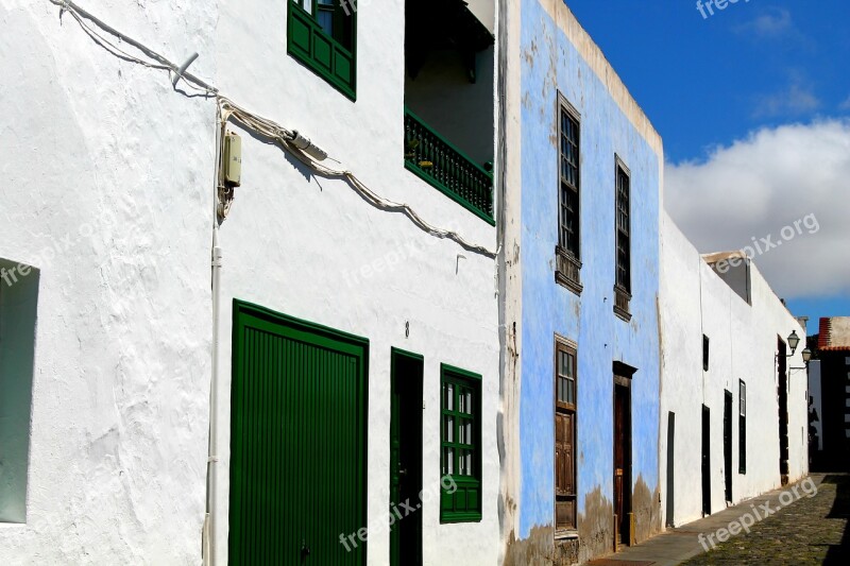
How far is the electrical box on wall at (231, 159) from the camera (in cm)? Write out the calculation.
Edge pixels: (232, 132), (231, 186)
True span ~ 33.4 cm
Span in pixels = sqrt((232 - 231)**2 + (186 - 132)**2) = 54 px
Focal length ~ 1230 px
Distance = focal length * true span / span in pixels = 1230 * 33.4 / 54 = 760.8 cm
